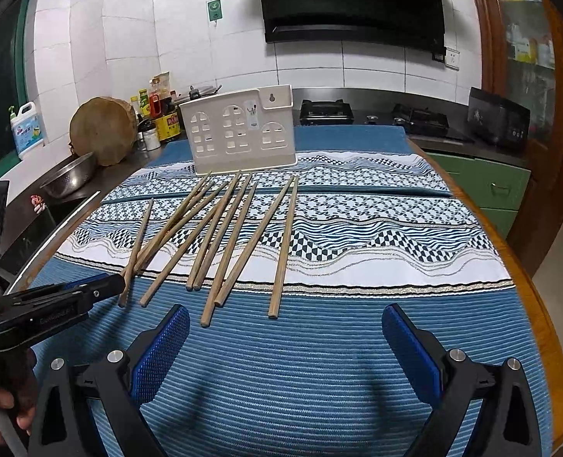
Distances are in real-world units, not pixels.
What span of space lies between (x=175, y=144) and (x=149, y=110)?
445 mm

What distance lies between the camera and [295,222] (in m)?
0.273

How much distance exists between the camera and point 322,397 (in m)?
0.122

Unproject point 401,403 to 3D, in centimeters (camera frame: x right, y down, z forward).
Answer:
(7.7, 11.1, 10.7)

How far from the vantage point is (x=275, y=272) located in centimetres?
21.7

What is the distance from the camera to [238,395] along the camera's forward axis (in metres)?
0.128

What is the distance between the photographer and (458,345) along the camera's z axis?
12.8cm

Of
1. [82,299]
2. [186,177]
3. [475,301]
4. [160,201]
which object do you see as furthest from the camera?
[186,177]

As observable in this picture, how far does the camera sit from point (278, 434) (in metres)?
0.103

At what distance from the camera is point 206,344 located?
0.530 ft

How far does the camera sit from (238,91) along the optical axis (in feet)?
1.069

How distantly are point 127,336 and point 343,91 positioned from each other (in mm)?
1229

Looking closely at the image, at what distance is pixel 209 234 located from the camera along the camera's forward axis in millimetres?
262

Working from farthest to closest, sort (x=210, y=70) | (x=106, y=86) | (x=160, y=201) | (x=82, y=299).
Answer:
(x=210, y=70) > (x=106, y=86) > (x=160, y=201) > (x=82, y=299)

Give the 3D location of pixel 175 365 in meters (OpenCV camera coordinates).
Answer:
(-0.082, 0.103, 0.146)

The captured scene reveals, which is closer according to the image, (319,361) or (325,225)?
(319,361)

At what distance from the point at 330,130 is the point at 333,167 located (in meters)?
0.206

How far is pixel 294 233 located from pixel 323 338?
12.5 centimetres

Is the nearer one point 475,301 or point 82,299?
point 82,299

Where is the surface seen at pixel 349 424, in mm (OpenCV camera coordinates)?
(41, 118, 104)

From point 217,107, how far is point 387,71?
104.6cm

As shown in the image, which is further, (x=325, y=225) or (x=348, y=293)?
(x=325, y=225)
